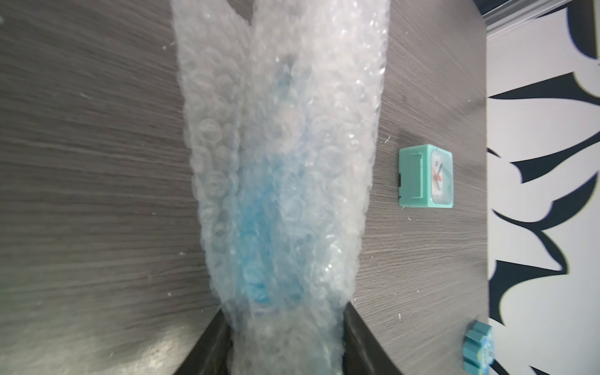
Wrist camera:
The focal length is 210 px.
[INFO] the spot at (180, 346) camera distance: 106 millimetres
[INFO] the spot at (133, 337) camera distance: 96 millimetres
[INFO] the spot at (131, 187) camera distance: 95 millimetres
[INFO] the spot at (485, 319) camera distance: 341 millimetres
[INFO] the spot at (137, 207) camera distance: 96 millimetres
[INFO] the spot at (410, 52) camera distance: 232 millimetres
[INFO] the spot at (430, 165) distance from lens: 203 millimetres
